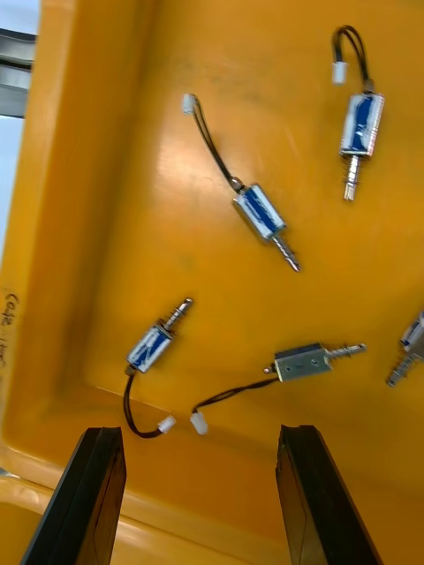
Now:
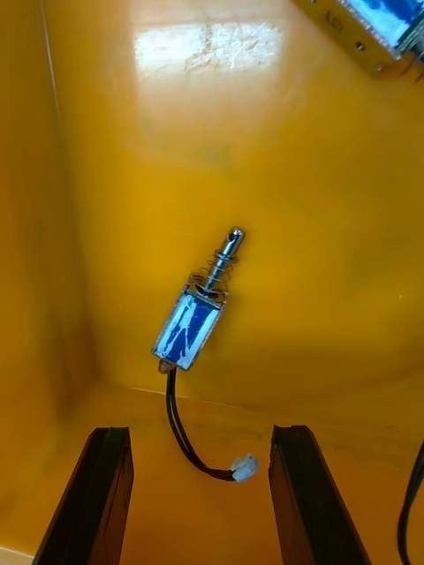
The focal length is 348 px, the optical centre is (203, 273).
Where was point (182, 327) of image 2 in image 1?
[147, 346]
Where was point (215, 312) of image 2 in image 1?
[167, 340]
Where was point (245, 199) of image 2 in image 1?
[196, 284]
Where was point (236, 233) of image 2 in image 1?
[188, 300]
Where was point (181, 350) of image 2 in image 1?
[142, 360]
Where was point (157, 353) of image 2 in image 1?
[128, 359]
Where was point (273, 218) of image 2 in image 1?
[209, 297]
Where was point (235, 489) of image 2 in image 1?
[155, 448]
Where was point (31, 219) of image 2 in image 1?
[83, 267]
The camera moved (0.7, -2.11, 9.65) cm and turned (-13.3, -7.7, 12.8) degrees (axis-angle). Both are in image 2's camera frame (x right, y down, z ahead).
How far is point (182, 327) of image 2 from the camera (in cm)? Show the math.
In image 1: (147, 346)
Lens distortion: small
With the camera's turn undone = (147, 346) rotated by (13.3, 7.7, -12.8) degrees = (203, 269)
Disparity in y = 269 − 327 = -58 px
Pixels from centre = 269 − 273 = -4 px
Depth = (focal length × move down − pixels from centre × move ahead) / disparity = (348 × (-2.11) − (-4) × 9.65) / (-58) = (-734.28 − (-38.6)) / (-58) = -695.68 / (-58) = 12.0 cm
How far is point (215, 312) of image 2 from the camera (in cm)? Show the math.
In image 1: (167, 340)
Lens distortion: small
With the camera's turn undone = (167, 340) rotated by (13.3, 7.7, -12.8) degrees = (220, 260)
Disparity in y = 260 − 312 = -52 px
Pixels from centre = 260 − 273 = -13 px
Depth = (focal length × move down − pixels from centre × move ahead) / disparity = (348 × (-2.11) − (-13) × 9.65) / (-52) = (-734.28 − (-125.45)) / (-52) = -608.83 / (-52) = 11.7 cm
